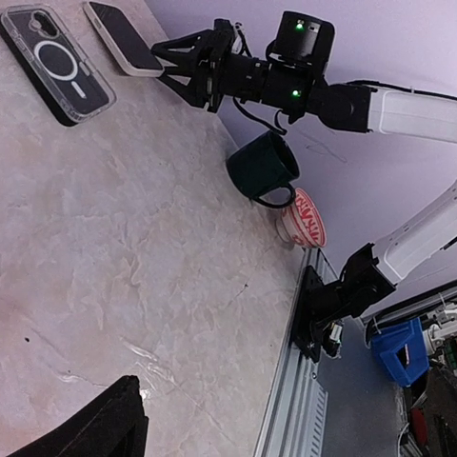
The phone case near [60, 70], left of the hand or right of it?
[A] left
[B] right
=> A
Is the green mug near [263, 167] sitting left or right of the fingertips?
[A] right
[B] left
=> B
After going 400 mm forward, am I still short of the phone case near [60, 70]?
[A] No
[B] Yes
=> A
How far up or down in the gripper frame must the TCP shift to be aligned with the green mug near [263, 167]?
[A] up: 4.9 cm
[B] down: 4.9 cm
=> B
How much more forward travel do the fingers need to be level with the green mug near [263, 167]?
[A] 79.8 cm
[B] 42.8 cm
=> B
